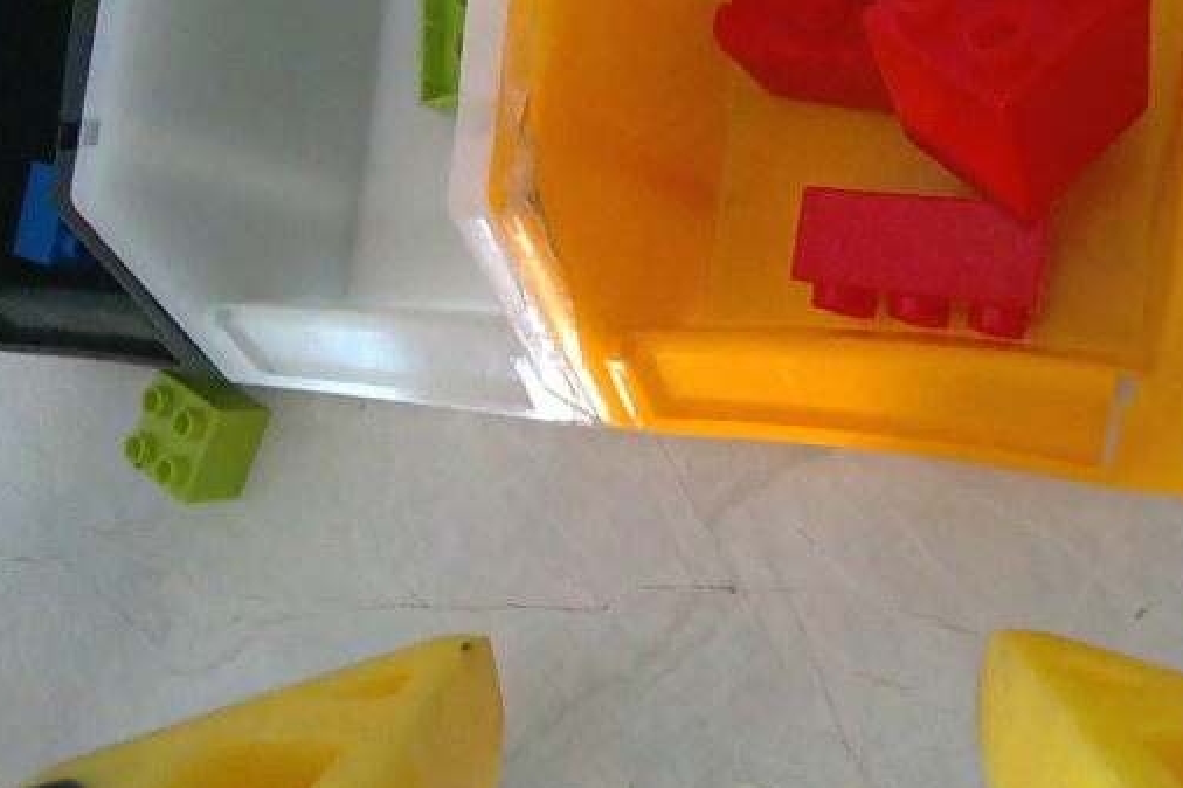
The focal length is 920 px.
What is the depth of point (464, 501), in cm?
25.8
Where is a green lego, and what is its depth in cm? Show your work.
Position in the image: (199, 436)
Opposite edges: (140, 417), (251, 460)
Size in pixels = sqrt((251 - 140)^2 + (460 - 417)^2) = 119 px
Actual size ≈ 3.6 cm
Depth = focal length * actual size / size in pixels = 920 * 3.6 / 119 = 27.8 cm
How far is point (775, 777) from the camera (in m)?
0.215
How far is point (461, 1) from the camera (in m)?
0.257
